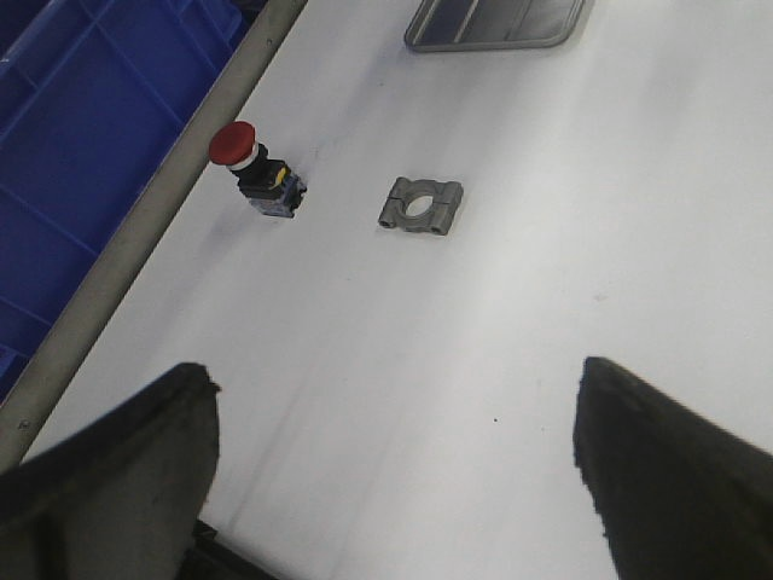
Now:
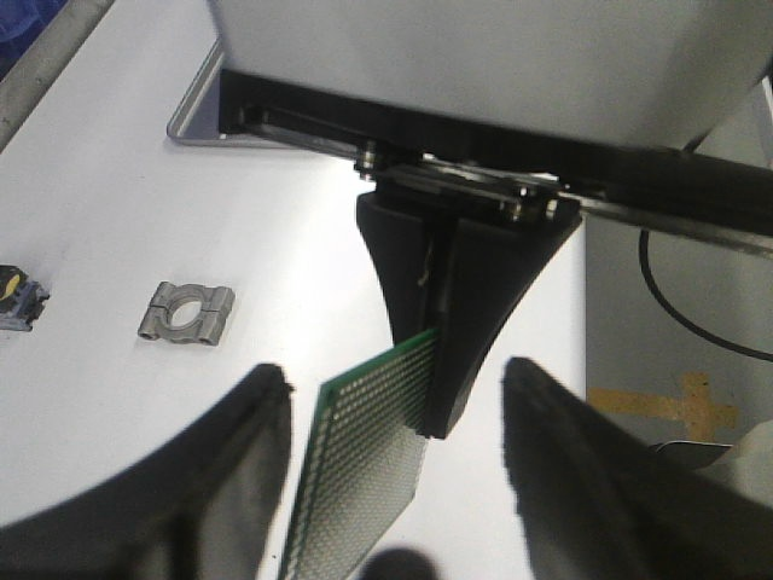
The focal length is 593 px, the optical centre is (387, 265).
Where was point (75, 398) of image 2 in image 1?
[328, 273]
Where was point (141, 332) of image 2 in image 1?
[381, 221]
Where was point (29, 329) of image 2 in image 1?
[291, 216]
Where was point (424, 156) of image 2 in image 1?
out of view
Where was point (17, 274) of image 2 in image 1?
[284, 168]
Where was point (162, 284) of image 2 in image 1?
[399, 179]
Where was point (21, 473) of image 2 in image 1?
[287, 328]
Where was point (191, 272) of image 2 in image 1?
[424, 168]
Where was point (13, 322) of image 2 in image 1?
[280, 208]
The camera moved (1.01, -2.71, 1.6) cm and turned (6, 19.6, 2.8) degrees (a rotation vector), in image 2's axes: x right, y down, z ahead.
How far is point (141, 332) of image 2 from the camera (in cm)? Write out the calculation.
In image 1: (381, 221)
Lens distortion: small
Without the rotation = (381, 221) rotated by (-6, -19.6, -2.8) degrees = (168, 289)
Shift in y = 289 - 332 = -43 px
Pixels from centre = 289 - 265 = 24 px
Depth = (focal length × move down - pixels from centre × move ahead) / shift = (593 × (-2.71) - 24 × 1.6) / (-43) = (-1607.03 - 38.4) / (-43) = -1645.43 / (-43) = 38.3 cm
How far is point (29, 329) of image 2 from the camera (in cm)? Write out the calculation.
In image 1: (291, 216)
Lens distortion: small
Without the rotation = (291, 216) rotated by (-6, -19.6, -2.8) degrees = (61, 287)
Shift in y = 287 - 329 = -42 px
Pixels from centre = 287 - 265 = 22 px
Depth = (focal length × move down - pixels from centre × move ahead) / shift = (593 × (-2.71) - 22 × 1.6) / (-42) = (-1607.03 - 35.2) / (-42) = -1642.23 / (-42) = 39.1 cm
